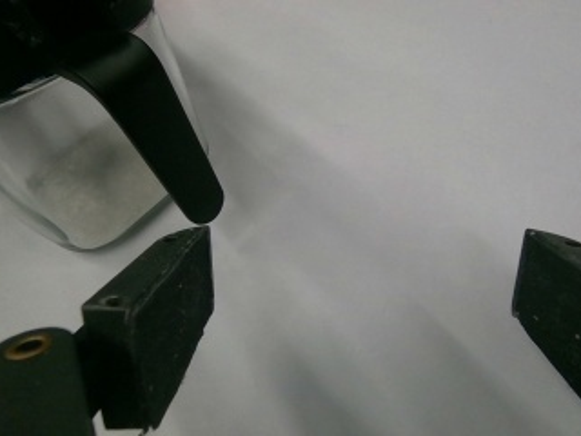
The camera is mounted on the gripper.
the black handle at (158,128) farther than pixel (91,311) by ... 4.6 cm
